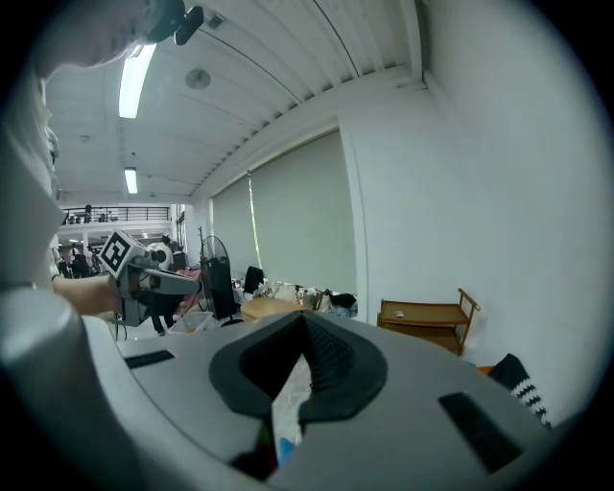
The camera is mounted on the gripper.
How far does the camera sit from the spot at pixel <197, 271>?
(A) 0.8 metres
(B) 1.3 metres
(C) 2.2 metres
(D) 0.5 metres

(C) 2.2 metres

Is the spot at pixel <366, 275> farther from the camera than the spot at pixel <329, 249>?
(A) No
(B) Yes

(A) No

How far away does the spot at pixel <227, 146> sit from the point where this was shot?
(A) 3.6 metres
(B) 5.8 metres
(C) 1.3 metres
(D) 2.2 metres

(D) 2.2 metres

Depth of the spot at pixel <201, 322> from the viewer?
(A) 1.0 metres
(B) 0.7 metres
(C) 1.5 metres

(C) 1.5 metres

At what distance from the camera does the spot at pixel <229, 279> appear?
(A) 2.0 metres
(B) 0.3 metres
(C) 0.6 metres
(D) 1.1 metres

(A) 2.0 metres

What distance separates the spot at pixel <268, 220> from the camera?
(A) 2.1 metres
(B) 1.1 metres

(A) 2.1 metres

